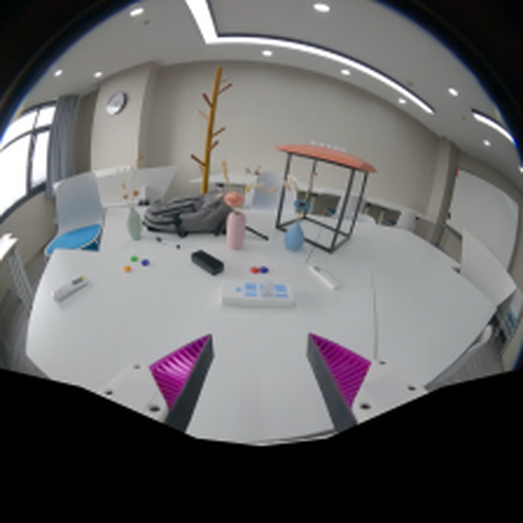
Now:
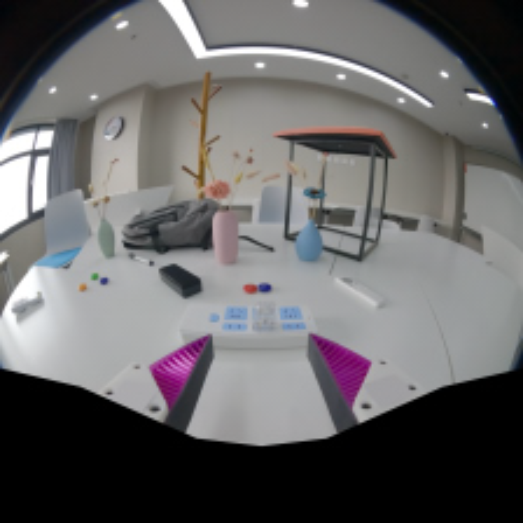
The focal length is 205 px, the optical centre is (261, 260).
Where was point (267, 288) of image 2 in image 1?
[265, 270]
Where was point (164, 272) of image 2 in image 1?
[195, 256]
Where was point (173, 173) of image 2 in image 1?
[174, 151]
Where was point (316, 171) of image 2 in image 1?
hidden
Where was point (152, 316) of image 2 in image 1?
[195, 288]
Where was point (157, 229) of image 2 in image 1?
[180, 219]
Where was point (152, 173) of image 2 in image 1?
[152, 147]
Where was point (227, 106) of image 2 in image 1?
[230, 87]
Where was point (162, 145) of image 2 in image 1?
[163, 121]
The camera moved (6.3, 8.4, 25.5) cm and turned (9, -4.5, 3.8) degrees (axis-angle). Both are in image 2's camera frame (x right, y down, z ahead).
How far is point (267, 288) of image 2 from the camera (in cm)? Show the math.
Match in image 1: (265, 270)
Lens distortion: small
Without the rotation = (265, 270) rotated by (-9, 4.5, -3.8) degrees = (283, 302)
Parallax in x = 283 - 267 = 16 px
Pixels from centre = 283 - 261 = 22 px
Depth = (focal length * move right - pixels from centre * move ahead) / parallax = (205 * 6.3 - 22 * 25.5) / 16 = (1291.5 - 561) / 16 = 730.5 / 16 = 45.7 cm
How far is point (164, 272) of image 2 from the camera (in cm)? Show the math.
Match in image 1: (195, 256)
Lens distortion: too large to triangulate
Estimated depth ~ 46.9 cm
